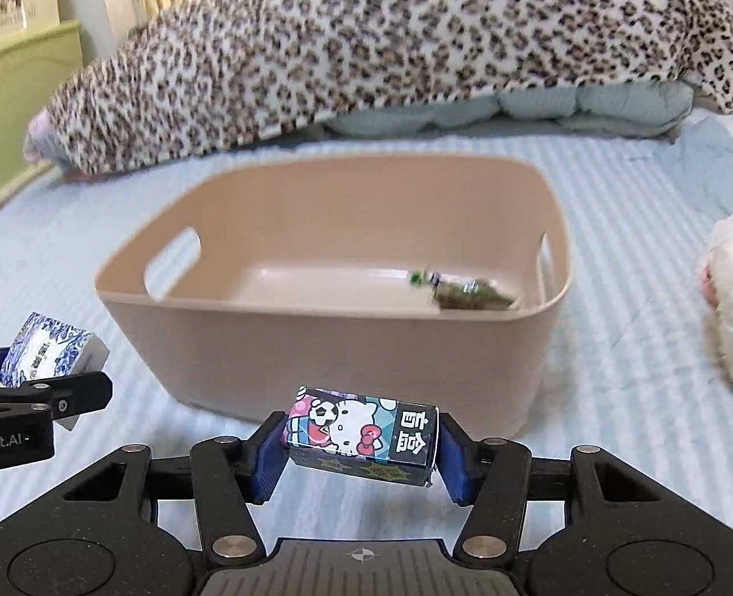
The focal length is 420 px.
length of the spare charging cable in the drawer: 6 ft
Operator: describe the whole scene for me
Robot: A black gripper is holding a small Hello Kitty box in front of an open beige bin on light blue striped bedding. The bin has cutout handles and a small item with a green end inside. Behind it is a leopard-print cover, and another small blue-and-white box is held at the left edge.
Operator: Give me the depth of the cartoon-printed box at pixel (362, 435). No need to be exact. Write numbers in words.
Robot: one hundred nine millimetres
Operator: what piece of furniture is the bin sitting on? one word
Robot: Bed
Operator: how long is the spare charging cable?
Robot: 6 ft
Operator: How far does the spot at pixel (214, 415) lie from the point of view of this shot? No need to be exact. Write numbers in words.
Robot: two hundred eighty-five millimetres
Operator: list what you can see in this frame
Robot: A beige bin with a small green-capped item in it, a Hello Kitty box in the gripper, a blue-and-white box at the left, a leopard-print cover, striped bedding and something white and fluffy at the right edge.
Operator: Distance of the beige bin at pixel (342, 359) from camera < 90 millimetres? Answer yes or no.
Robot: no
